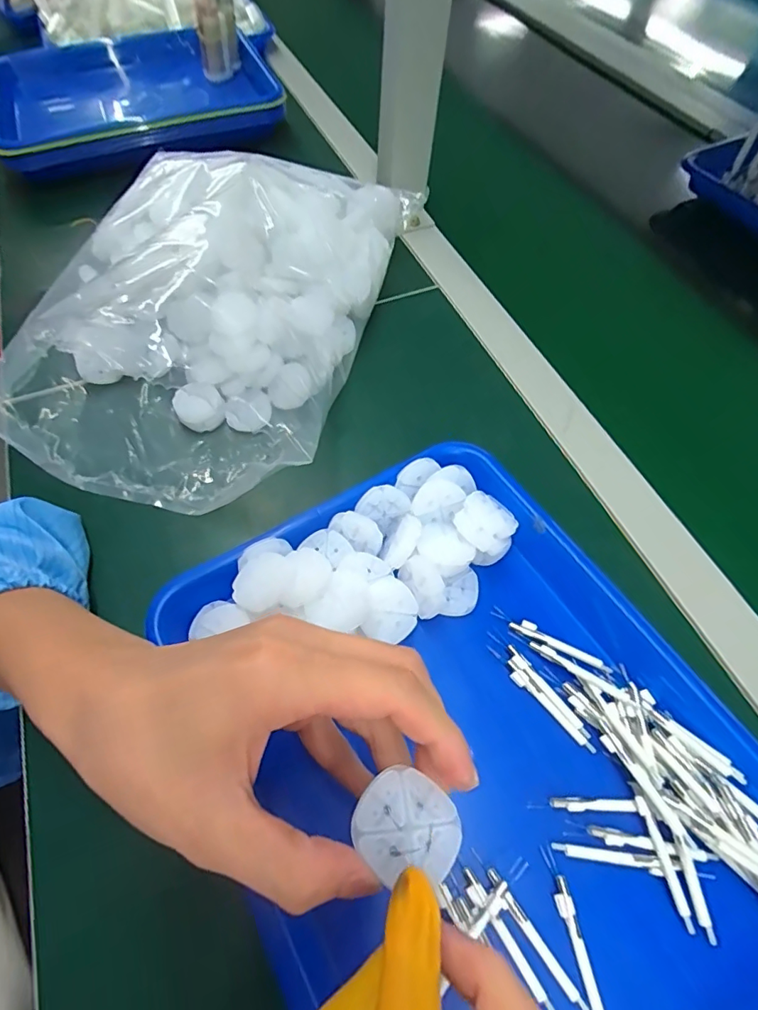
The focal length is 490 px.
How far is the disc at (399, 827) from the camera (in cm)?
17.2
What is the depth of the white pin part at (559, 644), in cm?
28.8
